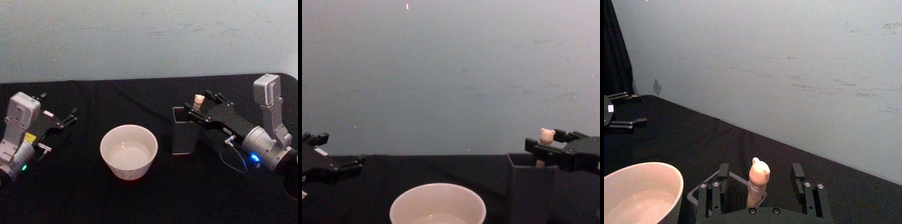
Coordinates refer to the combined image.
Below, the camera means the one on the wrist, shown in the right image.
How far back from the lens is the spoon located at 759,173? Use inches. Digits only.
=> 6.0
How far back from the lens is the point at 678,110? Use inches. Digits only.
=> 26.9
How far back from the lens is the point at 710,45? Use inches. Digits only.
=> 21.1
